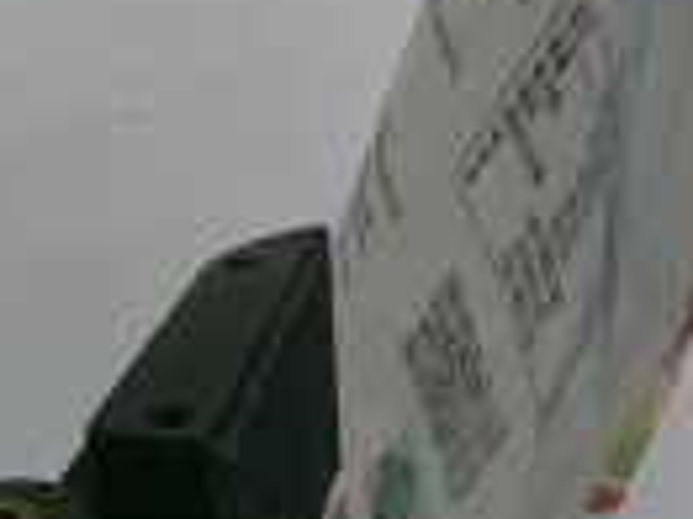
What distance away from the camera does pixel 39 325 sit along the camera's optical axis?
0.669 feet

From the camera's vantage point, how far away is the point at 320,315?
100 mm

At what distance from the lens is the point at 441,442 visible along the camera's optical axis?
0.13 m

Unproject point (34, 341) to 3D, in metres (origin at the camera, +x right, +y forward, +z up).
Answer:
(-0.051, 0.202, -0.014)

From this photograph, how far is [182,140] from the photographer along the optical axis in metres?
0.23

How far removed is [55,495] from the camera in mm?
77

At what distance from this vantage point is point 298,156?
23.3 cm

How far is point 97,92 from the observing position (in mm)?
236

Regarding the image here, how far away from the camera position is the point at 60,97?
234mm

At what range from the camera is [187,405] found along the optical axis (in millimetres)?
78
